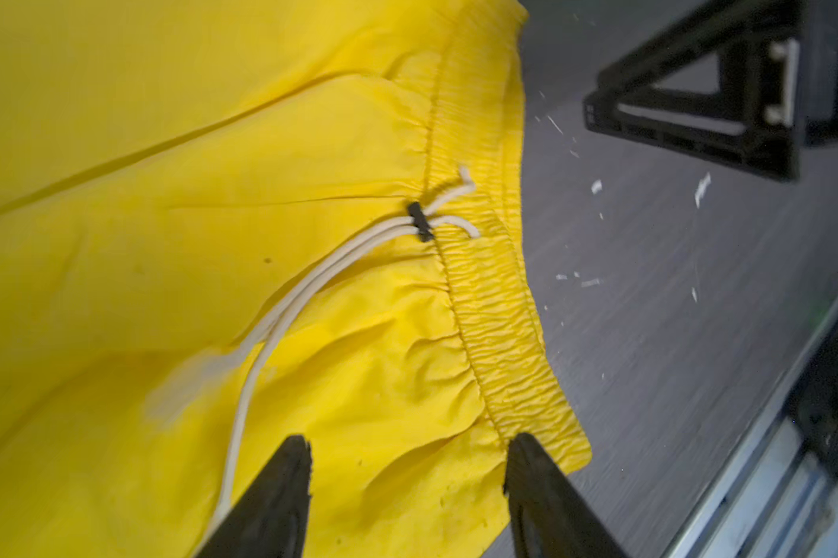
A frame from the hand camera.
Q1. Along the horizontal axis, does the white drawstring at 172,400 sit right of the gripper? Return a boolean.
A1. false

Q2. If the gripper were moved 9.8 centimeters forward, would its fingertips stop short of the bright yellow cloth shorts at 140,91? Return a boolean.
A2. true

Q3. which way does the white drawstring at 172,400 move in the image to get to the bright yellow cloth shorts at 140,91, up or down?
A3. up

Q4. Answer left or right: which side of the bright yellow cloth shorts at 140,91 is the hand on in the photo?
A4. right

